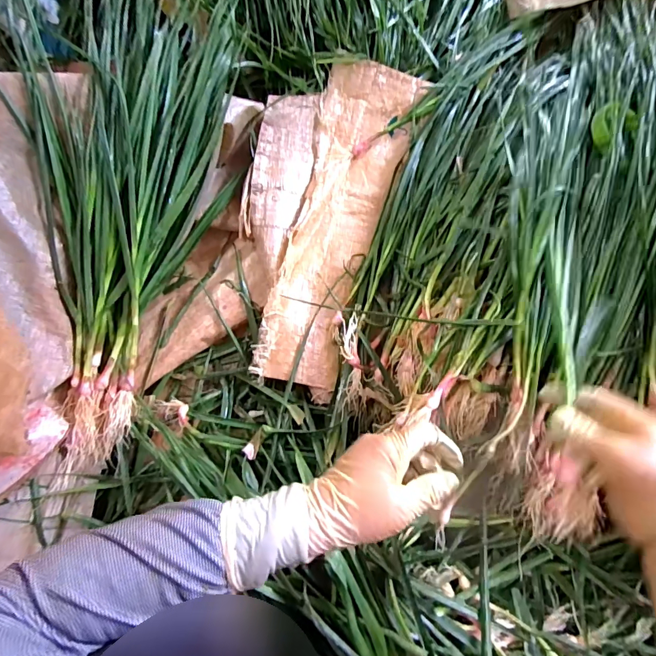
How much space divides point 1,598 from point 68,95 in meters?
0.583

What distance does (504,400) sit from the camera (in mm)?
470

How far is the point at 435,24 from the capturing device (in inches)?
26.27

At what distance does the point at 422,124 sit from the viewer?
0.658m

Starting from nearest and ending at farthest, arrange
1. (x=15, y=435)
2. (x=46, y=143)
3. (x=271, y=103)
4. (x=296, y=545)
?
(x=296, y=545)
(x=15, y=435)
(x=46, y=143)
(x=271, y=103)

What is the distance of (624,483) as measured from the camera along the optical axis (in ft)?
0.972

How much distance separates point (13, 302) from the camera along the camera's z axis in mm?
556

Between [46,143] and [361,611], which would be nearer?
[361,611]

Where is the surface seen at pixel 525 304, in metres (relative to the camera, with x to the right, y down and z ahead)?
(0.216, -0.026, 0.437)

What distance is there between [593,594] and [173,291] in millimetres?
681

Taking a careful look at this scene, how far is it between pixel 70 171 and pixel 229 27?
12.10 inches

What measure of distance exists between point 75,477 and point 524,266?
64.2 cm

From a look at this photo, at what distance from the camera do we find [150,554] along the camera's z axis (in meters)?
0.265

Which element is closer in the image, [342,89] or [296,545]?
[296,545]

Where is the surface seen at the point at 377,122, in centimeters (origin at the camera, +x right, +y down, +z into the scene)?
(8.3, -34.8, 67.3)

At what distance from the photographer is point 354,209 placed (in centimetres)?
65.0

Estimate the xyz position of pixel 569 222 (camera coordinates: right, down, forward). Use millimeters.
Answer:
(270, -118, 446)

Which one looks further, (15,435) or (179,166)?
(179,166)

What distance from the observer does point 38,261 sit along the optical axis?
1.834 feet

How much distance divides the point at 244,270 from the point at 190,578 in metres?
0.436

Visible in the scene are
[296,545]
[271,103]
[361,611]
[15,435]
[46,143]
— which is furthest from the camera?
[271,103]

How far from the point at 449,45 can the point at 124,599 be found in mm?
832

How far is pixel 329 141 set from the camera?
66.6 cm
